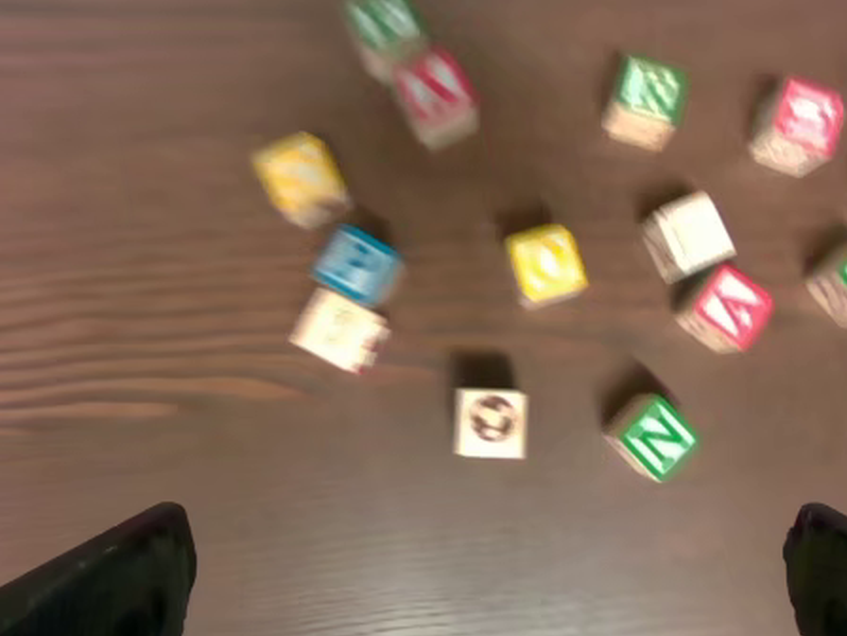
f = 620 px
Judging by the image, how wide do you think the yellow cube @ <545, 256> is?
3.3 centimeters

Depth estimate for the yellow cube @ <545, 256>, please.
29.5 centimeters

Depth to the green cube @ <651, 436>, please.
28.6 centimeters

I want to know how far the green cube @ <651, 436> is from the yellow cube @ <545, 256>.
9.8 centimeters

